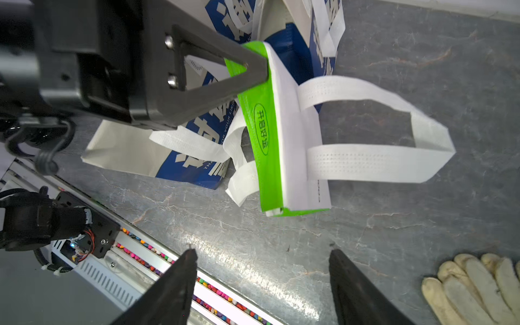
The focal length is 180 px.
1. In the wrist view, how should the gripper be shifted to sit in line with the work glove located at [474, 293] (centimeters)? Answer in a sentence.
I'd say 32.3cm to the right and 21.0cm down.
2. What's the along-axis gap between the gripper tips and the work glove located at [474, 293] (centimeters)? Tell me briefly.
10.2cm forward.
